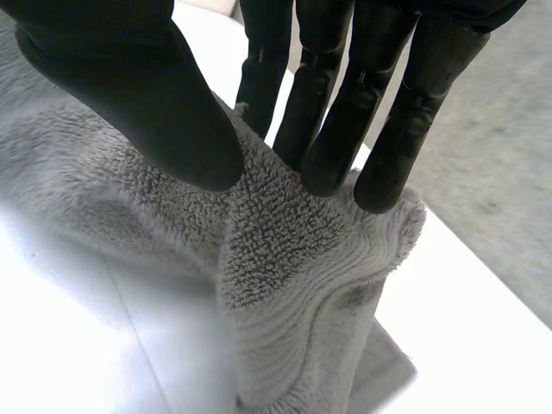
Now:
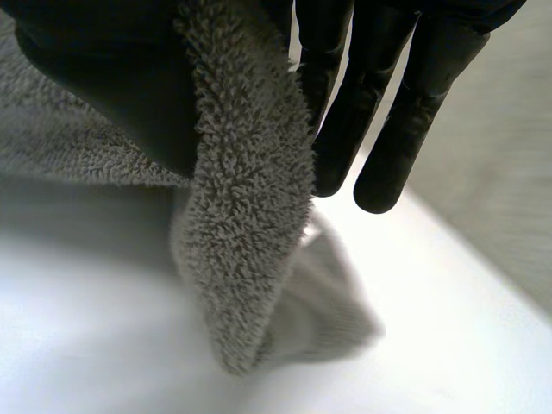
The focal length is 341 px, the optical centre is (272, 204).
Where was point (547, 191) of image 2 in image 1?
[467, 133]
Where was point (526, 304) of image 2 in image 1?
[445, 232]
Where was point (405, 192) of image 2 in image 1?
hidden
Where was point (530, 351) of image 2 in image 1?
[436, 267]
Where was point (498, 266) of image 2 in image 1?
[428, 201]
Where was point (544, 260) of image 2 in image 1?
[462, 193]
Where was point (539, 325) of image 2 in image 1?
[452, 248]
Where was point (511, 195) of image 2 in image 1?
[439, 137]
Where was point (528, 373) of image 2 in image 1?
[429, 283]
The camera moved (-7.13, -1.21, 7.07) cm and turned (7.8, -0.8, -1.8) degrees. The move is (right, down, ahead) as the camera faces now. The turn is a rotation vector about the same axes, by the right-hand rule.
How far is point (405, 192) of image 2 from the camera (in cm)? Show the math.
Same point in image 1: hidden, so can't triangulate
Estimated depth ≈ 61.9 cm
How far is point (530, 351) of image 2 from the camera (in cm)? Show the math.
Same point in image 1: (436, 267)
Lens distortion: small
Without the rotation = (436, 267) rotated by (-7.8, 0.8, 1.8) degrees = (445, 323)
Shift in x = 445 - 530 = -85 px
Pixels from centre = 445 - 272 = 173 px
Depth = (focal length · move right - pixels from centre · move ahead) / shift = (341 · (-7.13) - 173 · 7.07) / (-85) = (-2431.33 - 1223.11) / (-85) = -3654.44 / (-85) = 43.0 cm
